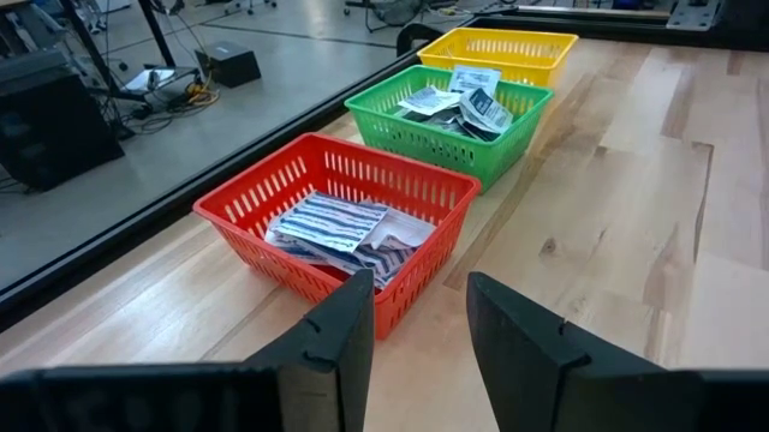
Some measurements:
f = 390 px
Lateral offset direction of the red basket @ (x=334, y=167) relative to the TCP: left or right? From what I can see, left.
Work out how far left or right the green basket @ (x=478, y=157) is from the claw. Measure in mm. Just about 59 millimetres to the right.
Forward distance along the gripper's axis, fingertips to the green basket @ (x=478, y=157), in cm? 20.2 centimetres.
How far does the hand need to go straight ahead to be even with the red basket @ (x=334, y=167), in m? 0.209 metres or so.
